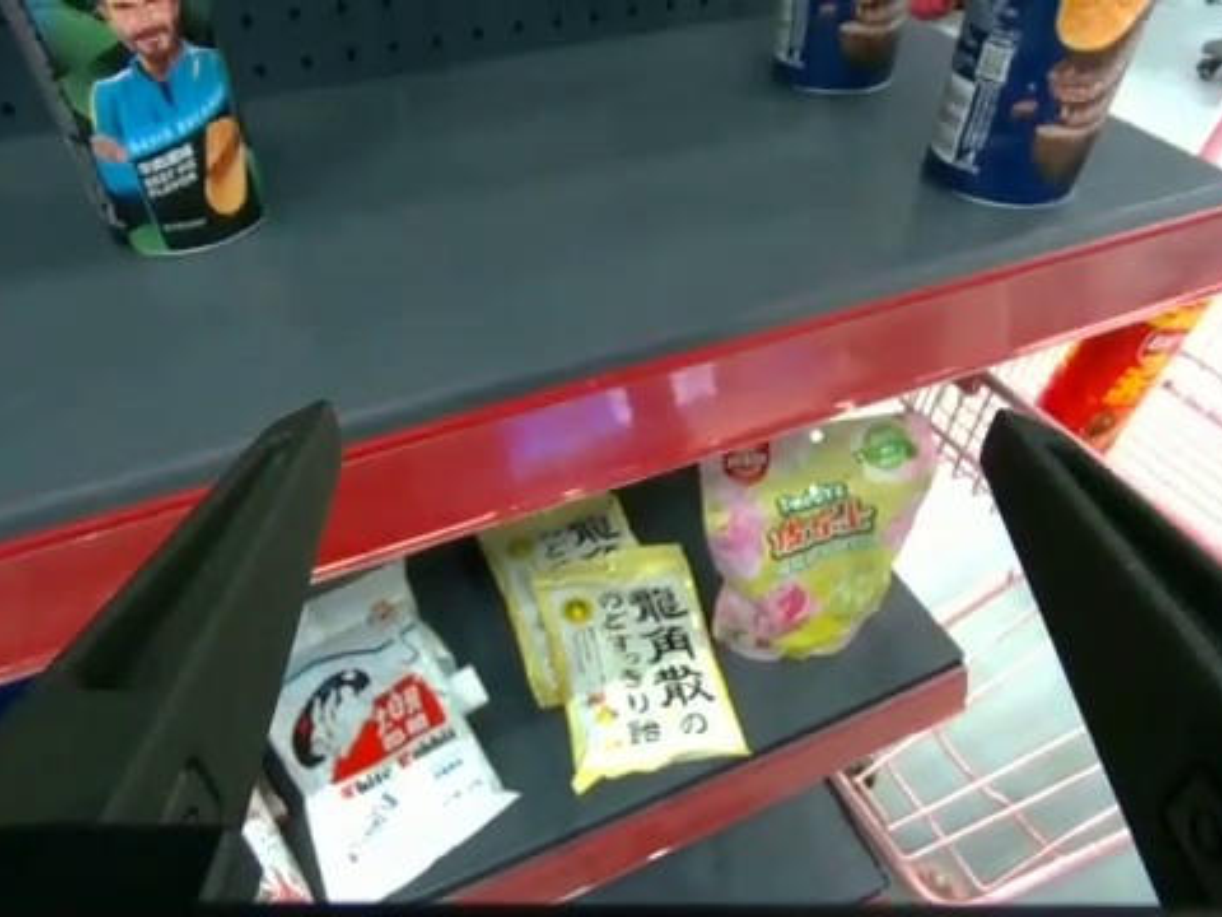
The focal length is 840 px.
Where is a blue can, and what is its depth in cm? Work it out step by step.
Location: (841, 52)
Opposite edges: (777, 47), (897, 47)
Size in pixels = 897 − 777 = 120 px
Physical size ≈ 6.2 cm
Depth = focal length × physical size / size in pixels = 840 × 6.2 / 120 = 43.4 cm
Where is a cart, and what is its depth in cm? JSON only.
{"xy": [953, 803], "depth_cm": 109.3}
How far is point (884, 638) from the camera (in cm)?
69.2
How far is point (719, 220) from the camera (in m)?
0.348
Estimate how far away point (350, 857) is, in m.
0.555
